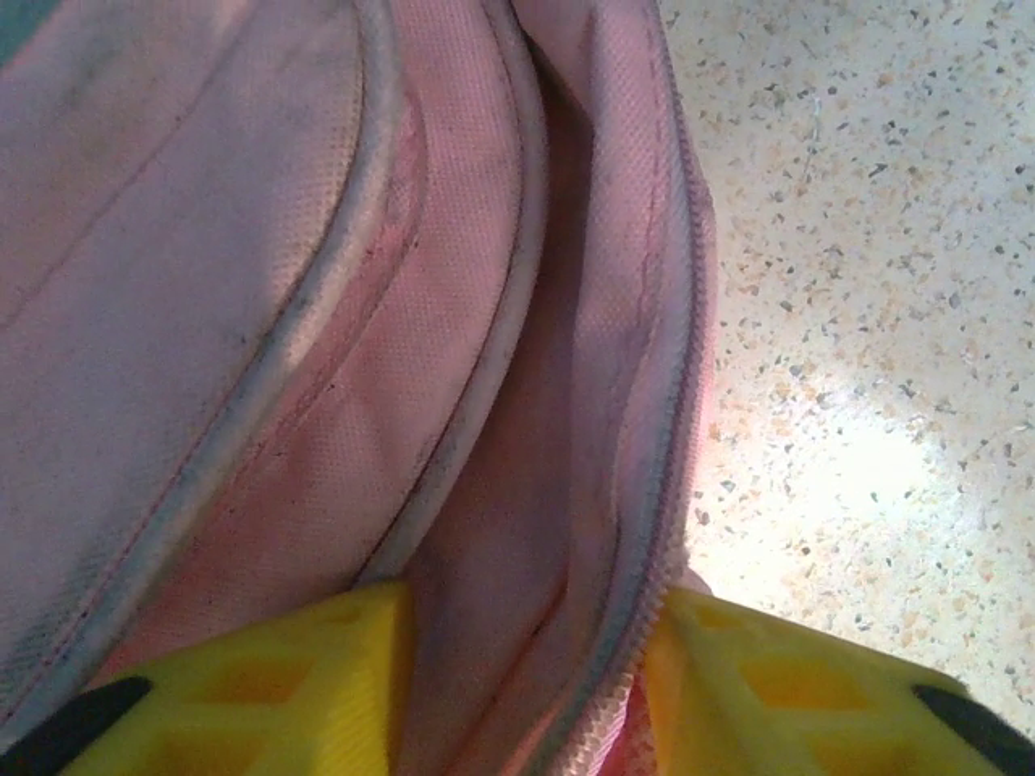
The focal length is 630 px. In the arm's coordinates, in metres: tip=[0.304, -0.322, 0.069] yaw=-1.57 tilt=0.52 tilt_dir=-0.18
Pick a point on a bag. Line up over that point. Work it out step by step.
Bag: at (358, 270)
Going straight down, the gripper lands at: (524, 613)
Error right in the image ~ -0.023 m
Error up in the image ~ 0.049 m
Image right, in the arm's axes = (cos(yaw), sin(yaw)) = (cos(-1.57), sin(-1.57)) = (0.001, -1.000)
Image up, in the arm's axes = (-sin(yaw), cos(yaw)) = (1.000, 0.001)
Move = error right * image right + error up * image up = -0.023 * (0.001, -1.000) + 0.049 * (1.000, 0.001) = (0.049, 0.023) m
New position = tip + move = (0.304, -0.322) + (0.049, 0.023) = (0.353, -0.299) m
Distance to move = sqrt(0.049**2 + 0.023**2) = 0.054 m
Lined up before moving (within 0.02 m)? 0.054 >= 0.02, so no
